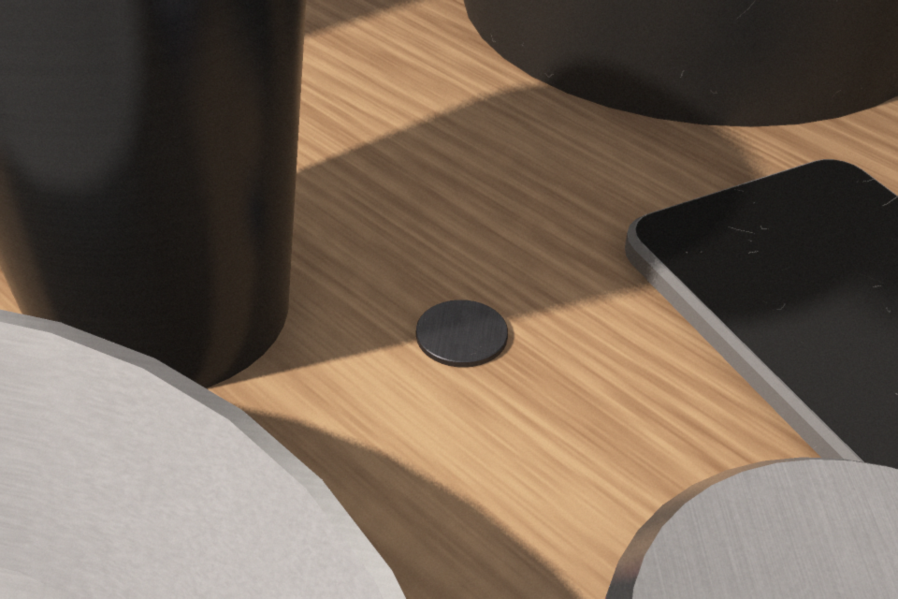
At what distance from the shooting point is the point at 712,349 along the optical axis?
27.7cm

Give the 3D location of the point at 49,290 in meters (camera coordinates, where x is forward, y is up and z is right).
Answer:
(0.239, 0.002, -0.082)

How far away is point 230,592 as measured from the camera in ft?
0.644

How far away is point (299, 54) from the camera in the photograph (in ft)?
0.765

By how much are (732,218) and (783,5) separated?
67mm

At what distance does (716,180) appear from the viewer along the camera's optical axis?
12.96 inches

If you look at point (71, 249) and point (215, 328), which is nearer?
point (71, 249)

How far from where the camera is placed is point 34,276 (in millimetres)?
238

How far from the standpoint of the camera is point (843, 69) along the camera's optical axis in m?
0.343

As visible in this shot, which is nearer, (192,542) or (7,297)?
(192,542)

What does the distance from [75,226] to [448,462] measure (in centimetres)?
9.0

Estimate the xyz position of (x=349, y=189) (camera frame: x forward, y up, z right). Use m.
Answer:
(0.322, 0.030, -0.027)

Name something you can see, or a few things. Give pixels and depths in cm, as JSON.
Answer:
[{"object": "coin", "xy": [461, 333], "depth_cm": 27.6}]

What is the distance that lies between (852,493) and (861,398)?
60 mm

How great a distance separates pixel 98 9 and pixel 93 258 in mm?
57

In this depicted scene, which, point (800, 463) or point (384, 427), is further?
point (384, 427)

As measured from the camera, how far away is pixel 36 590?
0.716ft

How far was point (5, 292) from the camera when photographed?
0.943ft
